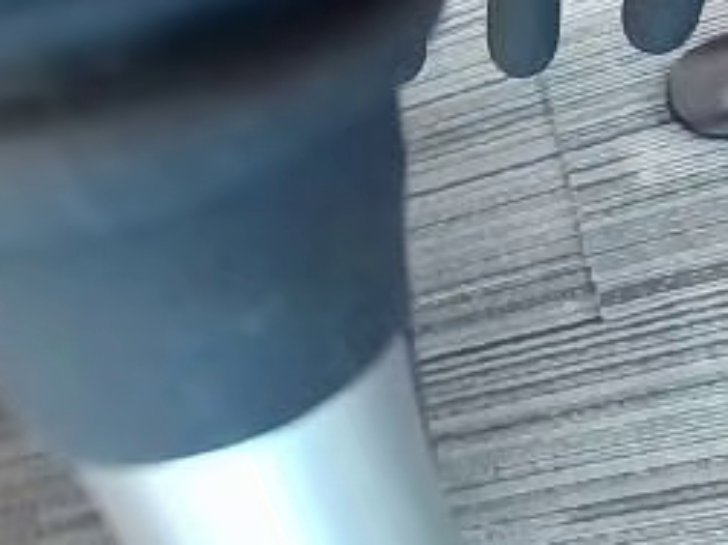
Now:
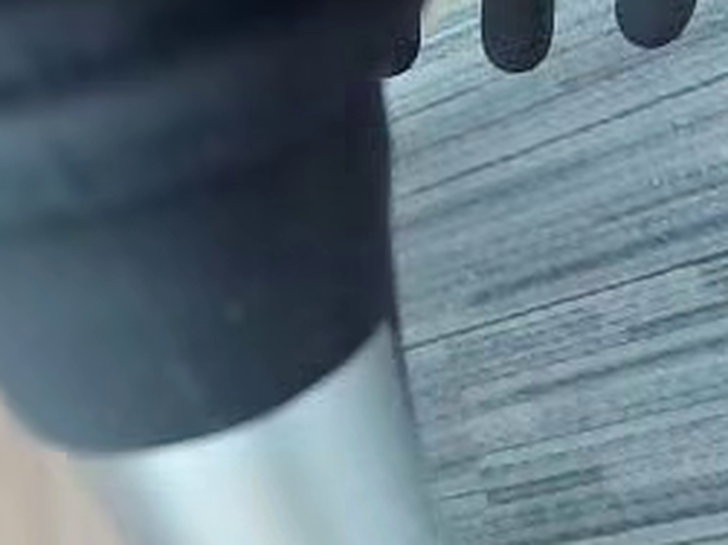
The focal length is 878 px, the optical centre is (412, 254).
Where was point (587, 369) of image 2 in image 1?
hidden
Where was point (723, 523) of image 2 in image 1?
out of view
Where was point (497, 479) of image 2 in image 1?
out of view
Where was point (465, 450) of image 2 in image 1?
out of view
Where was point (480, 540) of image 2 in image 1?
out of view
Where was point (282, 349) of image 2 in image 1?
on the gripper
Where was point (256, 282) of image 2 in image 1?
on the gripper
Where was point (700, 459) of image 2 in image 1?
out of view
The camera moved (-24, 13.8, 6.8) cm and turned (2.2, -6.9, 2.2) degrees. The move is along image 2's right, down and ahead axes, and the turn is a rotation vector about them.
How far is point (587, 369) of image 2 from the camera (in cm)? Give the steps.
Match in image 1: hidden, so can't triangulate
Estimated depth ≈ 61.4 cm
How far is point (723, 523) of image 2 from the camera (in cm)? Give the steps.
Match in image 1: out of view, so can't triangulate
Estimated depth ≈ 56.8 cm
